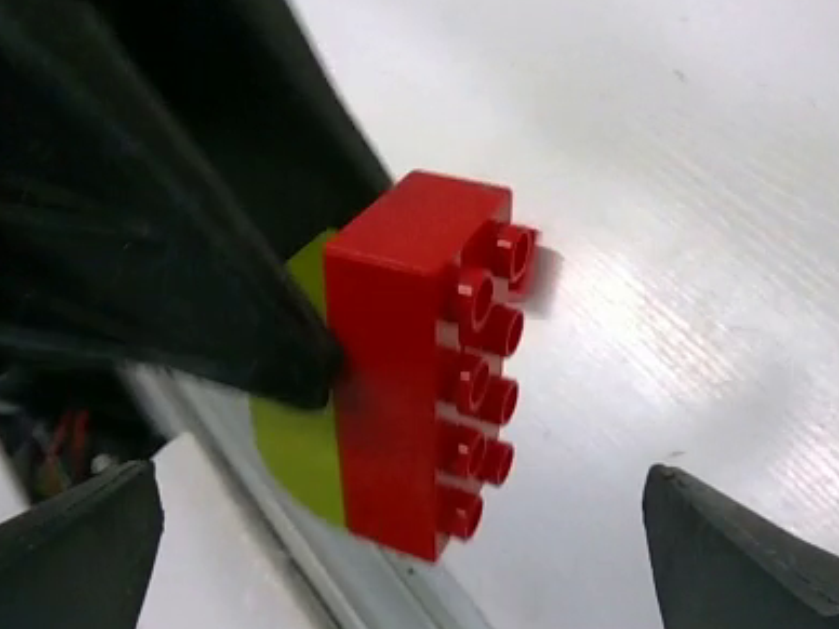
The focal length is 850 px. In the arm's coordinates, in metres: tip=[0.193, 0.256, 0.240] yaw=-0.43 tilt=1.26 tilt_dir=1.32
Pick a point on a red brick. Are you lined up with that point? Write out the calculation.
Red brick: at (414, 359)
Where the gripper would land if lowered vertically: (398, 483)
Offset right in the picture ≈ 0.014 m
Offset up in the picture ≈ 0.014 m
Picture right, in the arm's axes = (cos(yaw), sin(yaw)) = (cos(-0.43), sin(-0.43)) = (0.909, -0.417)
Picture up, in the arm's axes = (-sin(yaw), cos(yaw)) = (0.417, 0.909)
Move = offset right × picture right + offset up × picture up = 0.014 × (0.909, -0.417) + 0.014 × (0.417, 0.909) = (0.019, 0.007) m
Target = tip + move = (0.193, 0.256) + (0.019, 0.007) = (0.212, 0.263) m
Distance to move = √(0.019² + 0.007²) = 0.02025 m
Lined up (within 0.02 m)? 0.02025 ≥ 0.02, so no
